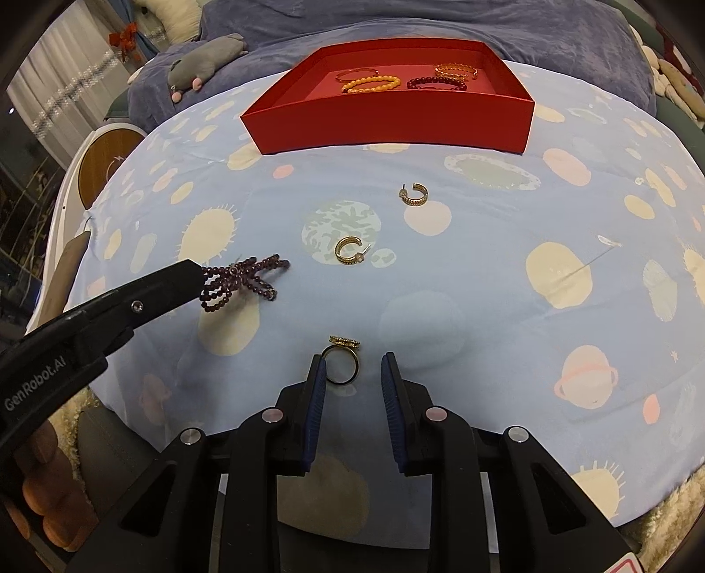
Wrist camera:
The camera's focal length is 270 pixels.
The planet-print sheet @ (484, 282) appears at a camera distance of 132 millimetres.
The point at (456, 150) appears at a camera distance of 180 millimetres.
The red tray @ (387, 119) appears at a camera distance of 175 millimetres.
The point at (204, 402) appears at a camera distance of 135 millimetres.
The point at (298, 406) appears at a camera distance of 85 millimetres.
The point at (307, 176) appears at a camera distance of 199 millimetres.
